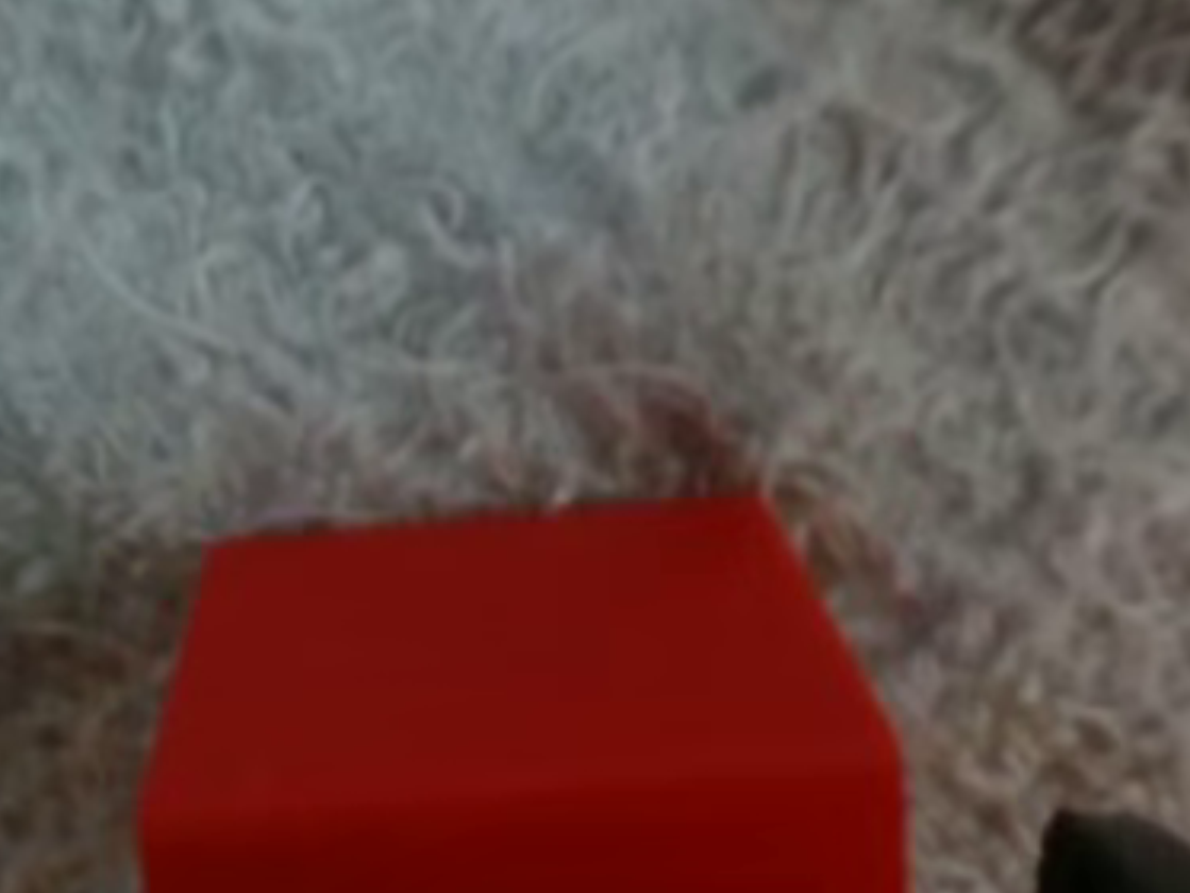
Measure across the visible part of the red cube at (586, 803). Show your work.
True size: about 3.7 cm
Edge pixels: (145, 803), (901, 803)
Apparent size = 901 - 145 = 756 px
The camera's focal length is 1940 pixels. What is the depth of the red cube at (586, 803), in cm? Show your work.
Distance = focal length * true size / apparent size = 1940 * 3.7 / 756 = 9.5 cm
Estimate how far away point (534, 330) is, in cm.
12.9
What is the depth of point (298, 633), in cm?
10.7
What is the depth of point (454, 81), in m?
0.124
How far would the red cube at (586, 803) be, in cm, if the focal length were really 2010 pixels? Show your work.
Distance = focal length * true size / apparent size = 2010 * 3.7 / 756 = 9.8 cm
